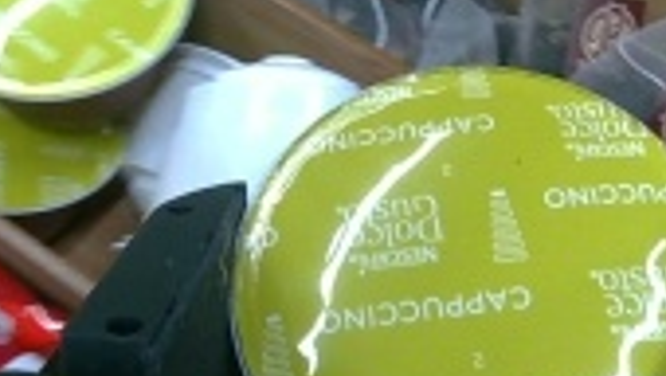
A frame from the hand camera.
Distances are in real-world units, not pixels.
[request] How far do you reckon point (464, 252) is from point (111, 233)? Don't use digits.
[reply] Fourteen centimetres.
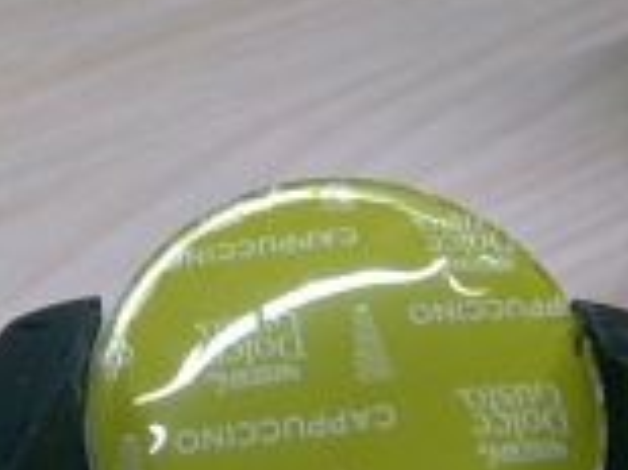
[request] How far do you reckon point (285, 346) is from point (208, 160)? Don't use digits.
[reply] Fifteen centimetres.
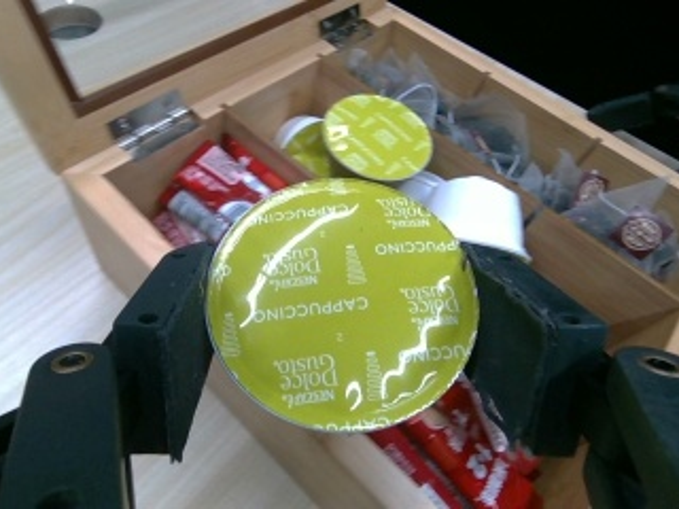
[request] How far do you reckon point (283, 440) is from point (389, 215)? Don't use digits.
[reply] Twelve centimetres.
